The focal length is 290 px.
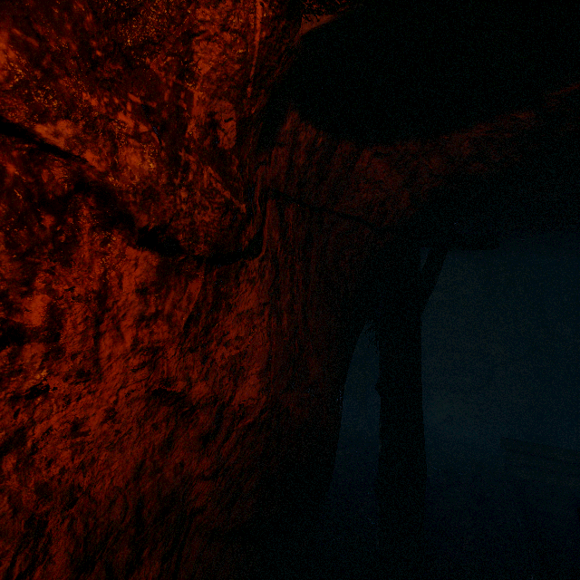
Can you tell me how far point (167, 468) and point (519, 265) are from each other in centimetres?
835

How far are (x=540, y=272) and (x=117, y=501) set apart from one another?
911 centimetres

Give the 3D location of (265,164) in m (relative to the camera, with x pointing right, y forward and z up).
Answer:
(-0.16, 1.81, 0.78)

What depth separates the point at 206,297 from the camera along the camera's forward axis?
1.35m

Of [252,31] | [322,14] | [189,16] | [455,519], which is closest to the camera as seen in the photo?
[189,16]

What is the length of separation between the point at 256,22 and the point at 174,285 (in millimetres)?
1052

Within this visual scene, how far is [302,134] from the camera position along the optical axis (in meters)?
1.99

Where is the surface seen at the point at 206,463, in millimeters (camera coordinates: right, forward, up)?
(-436, 1510, -904)

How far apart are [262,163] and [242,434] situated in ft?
5.38

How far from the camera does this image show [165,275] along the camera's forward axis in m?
1.14

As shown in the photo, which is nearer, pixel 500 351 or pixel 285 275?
pixel 285 275

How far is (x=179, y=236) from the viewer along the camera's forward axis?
3.88 feet

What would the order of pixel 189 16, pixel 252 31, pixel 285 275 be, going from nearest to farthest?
pixel 189 16
pixel 252 31
pixel 285 275

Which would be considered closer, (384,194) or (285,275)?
(285,275)

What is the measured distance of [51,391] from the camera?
88cm

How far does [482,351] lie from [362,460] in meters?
4.12

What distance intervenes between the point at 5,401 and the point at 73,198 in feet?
1.99

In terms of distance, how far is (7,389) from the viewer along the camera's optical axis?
795 millimetres

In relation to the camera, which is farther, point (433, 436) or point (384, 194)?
point (433, 436)

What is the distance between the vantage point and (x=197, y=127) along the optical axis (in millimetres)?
1196

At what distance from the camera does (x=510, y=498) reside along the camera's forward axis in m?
4.88

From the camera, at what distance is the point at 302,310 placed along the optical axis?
229cm

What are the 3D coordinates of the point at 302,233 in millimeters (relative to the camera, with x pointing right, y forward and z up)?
(96, 2281, 446)
